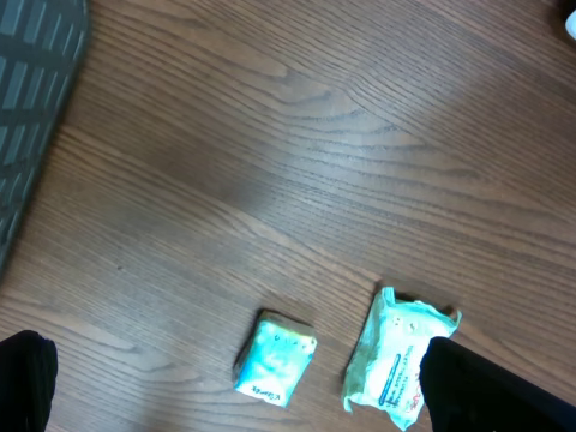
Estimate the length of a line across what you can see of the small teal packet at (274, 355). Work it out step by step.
Real span ≈ 7.7 cm
Edge pixels: (255, 398), (292, 318)
Apparent span = sqrt((292 - 255)^2 + (398 - 318)^2) = 88 px
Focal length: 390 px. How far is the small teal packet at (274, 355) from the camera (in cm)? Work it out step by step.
Distance from the camera = focal length * real span / apparent span = 390 * 7.7 / 88 = 34.1 cm
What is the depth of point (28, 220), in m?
0.34
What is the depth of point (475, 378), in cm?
7.5
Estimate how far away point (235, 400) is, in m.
0.38
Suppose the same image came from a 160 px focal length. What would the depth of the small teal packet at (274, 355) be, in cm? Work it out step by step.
Distance from the camera = focal length * real span / apparent span = 160 * 7.7 / 88 = 14.0 cm
